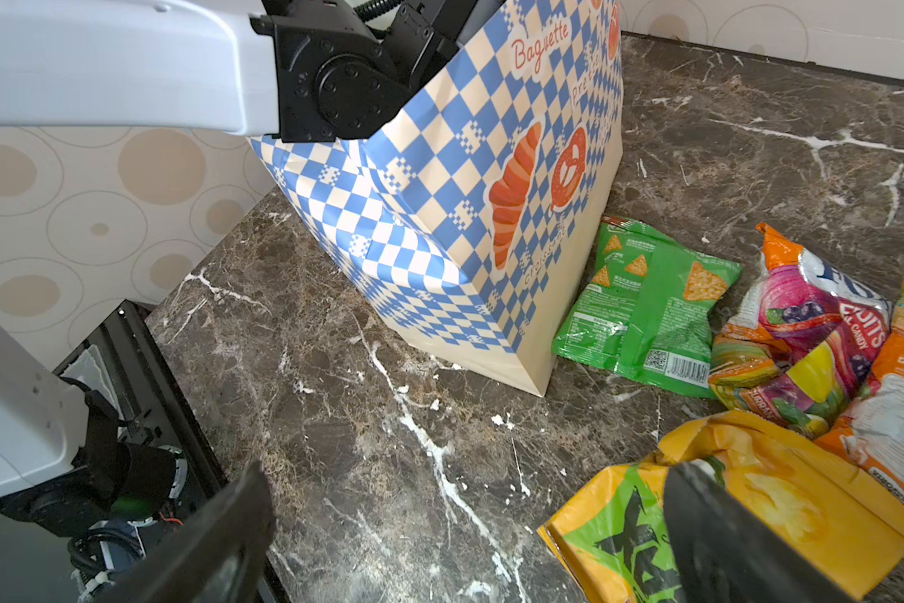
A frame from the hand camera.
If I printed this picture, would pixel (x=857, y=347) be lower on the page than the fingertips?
no

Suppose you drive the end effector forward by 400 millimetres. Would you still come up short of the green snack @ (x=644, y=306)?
no

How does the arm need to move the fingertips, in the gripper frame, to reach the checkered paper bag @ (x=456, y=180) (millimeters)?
4 millimetres to the left; 33 millimetres up; 117 millimetres forward

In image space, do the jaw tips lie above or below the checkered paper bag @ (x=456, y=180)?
below

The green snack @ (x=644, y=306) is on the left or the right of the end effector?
right

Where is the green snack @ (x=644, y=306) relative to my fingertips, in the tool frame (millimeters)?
143 millimetres to the right; 94 millimetres down; 212 millimetres forward

